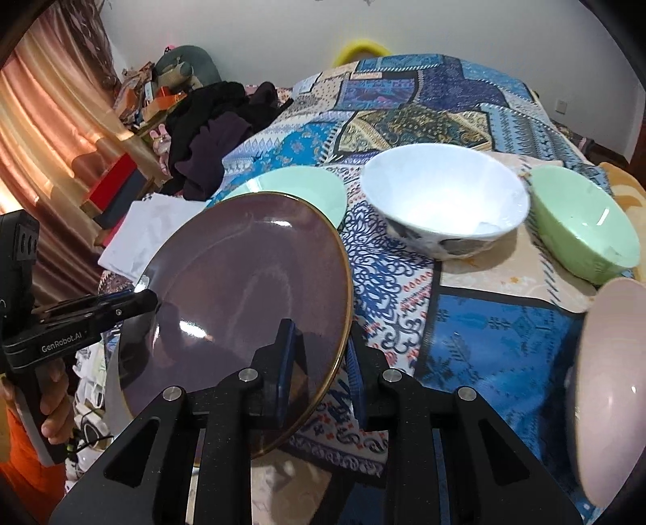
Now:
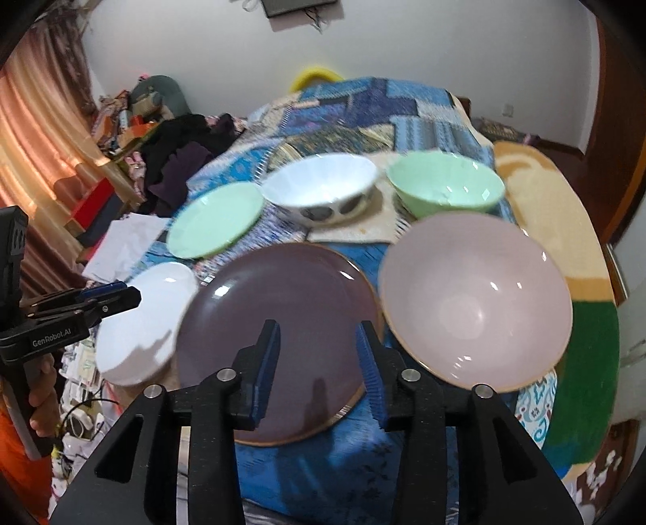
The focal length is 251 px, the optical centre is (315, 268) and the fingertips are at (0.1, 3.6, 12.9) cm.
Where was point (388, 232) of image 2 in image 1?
[542, 285]
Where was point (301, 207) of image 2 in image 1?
[445, 236]
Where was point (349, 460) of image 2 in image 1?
out of view
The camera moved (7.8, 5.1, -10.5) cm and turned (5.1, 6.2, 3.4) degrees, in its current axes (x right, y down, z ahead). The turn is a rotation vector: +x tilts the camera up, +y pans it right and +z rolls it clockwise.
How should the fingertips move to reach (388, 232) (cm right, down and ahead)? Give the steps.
Match in image 1: (542, 285)
Lens distortion: too large to triangulate
Depth by eye ≈ 24.9 cm
Right of the camera ≈ 7.5 cm
Down from the camera ≈ -3.7 cm
Offset = (right, down, depth) - fingertips = (7.5, -3.7, 24.9) - (0.1, 3.6, 12.9) = (7.4, -7.3, 12.0) cm
Between the fingers? no
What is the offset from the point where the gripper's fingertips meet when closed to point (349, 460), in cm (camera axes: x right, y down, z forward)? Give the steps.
Match in image 1: out of view, so can't triangulate
Depth by eye ≈ 12.5 cm
Right of the camera ≈ 2.2 cm
Down from the camera ≈ 12.4 cm
Offset = (right, down, depth) - fingertips = (2.2, 12.4, 12.5) - (0.1, 3.6, 12.9) = (2.1, 8.8, -0.4) cm
Between the fingers? no
